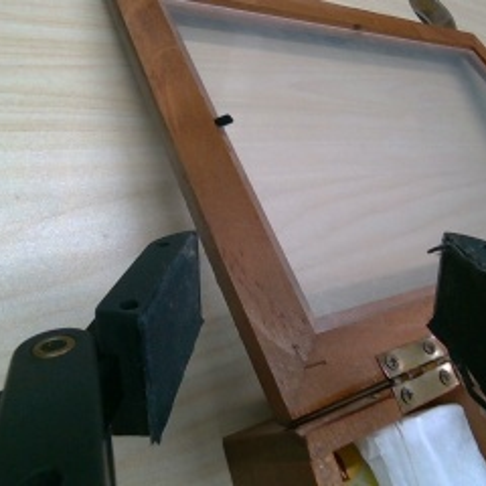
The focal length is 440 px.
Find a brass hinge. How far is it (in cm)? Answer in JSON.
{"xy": [416, 365], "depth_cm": 12.3}
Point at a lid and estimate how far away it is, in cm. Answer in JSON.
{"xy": [383, 144], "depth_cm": 24.0}
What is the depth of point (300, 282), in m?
0.177
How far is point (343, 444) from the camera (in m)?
0.101
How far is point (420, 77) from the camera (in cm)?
28.8
